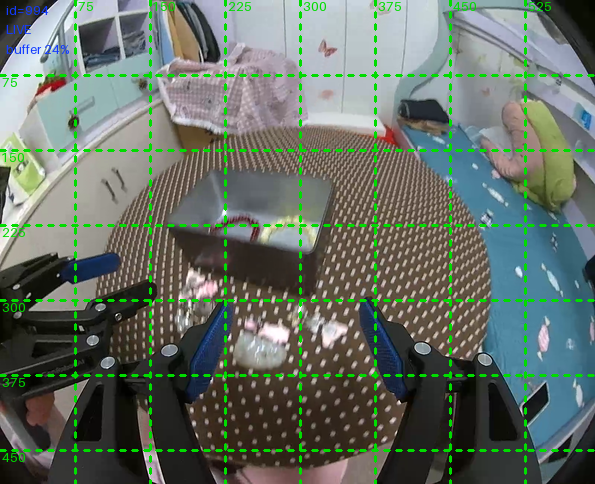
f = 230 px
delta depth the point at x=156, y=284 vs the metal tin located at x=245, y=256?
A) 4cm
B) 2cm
A
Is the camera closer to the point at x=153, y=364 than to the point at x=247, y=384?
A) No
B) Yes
B
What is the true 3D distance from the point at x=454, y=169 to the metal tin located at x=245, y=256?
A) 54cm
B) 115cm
B
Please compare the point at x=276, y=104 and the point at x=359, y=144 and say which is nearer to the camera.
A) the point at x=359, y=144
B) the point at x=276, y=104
A
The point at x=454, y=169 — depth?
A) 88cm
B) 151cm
A
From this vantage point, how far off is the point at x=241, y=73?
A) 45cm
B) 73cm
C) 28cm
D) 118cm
B
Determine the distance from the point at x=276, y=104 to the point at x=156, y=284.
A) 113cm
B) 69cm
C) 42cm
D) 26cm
A
